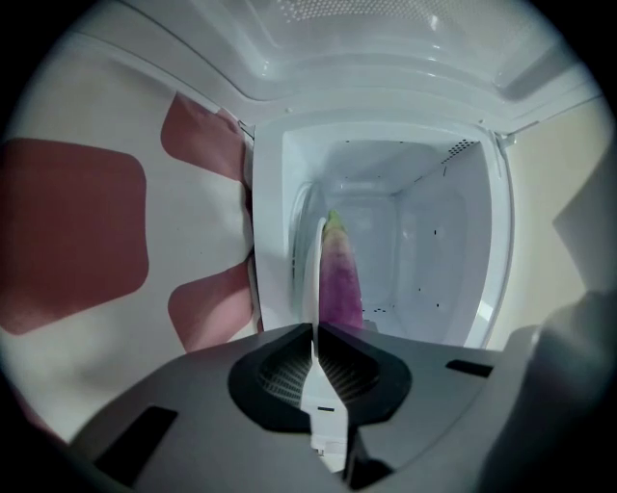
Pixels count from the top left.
Query: What depth would a depth sensor at the camera report for pixel (276, 297)?
Result: About 12.3 cm.
Query: What's the range from the camera to pixel (425, 271)?
Result: About 20.7 cm from the camera.
Query: Of the two, pixel (255, 297) and pixel (350, 118), which is closest to the camera?
Result: Pixel (350, 118), by the look of it.
Query: When you look at this photo, can you tell me which of the two, pixel (309, 197) or pixel (376, 230), is positioned farther away from the camera that took it?
Result: Pixel (376, 230) lies farther out.
Query: If I drew a straight line from pixel (435, 334) to pixel (376, 230), how long would it be?
Result: My estimate is 24.3 cm.
Query: Compute the depth of pixel (435, 334) in camera coordinates.
Result: 15.1 cm from the camera.
Query: how far between pixel (425, 271) and pixel (255, 297)
Result: Roughly 26.0 cm in a straight line.
Query: From pixel (276, 297), how far is pixel (309, 197)?
Result: ~10.9 cm
